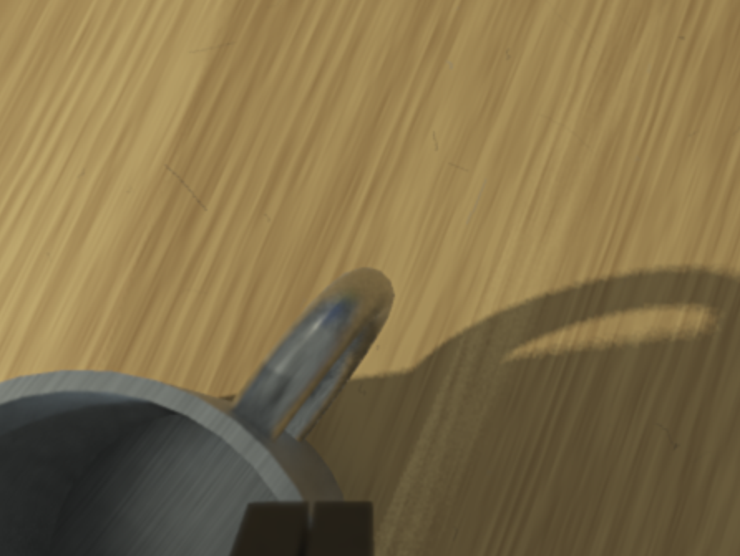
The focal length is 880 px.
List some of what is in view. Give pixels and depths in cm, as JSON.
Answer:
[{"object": "mug", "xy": [103, 505], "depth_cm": 21.4}]

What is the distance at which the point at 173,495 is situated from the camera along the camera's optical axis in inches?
8.45

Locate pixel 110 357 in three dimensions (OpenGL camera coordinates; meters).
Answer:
(-0.065, -0.020, -0.225)

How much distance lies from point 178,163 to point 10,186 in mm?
43

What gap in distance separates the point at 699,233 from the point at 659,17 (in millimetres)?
63

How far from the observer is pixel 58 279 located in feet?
0.750

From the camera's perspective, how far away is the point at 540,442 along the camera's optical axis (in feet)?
0.723

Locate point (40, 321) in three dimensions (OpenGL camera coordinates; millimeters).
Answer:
(-83, -11, -227)

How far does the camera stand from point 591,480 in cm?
21.9

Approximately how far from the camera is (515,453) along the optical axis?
22.0cm

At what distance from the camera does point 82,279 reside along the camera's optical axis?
0.229 meters

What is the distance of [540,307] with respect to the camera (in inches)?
8.93

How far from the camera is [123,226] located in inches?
9.10

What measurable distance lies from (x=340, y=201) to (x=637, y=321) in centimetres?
8.4
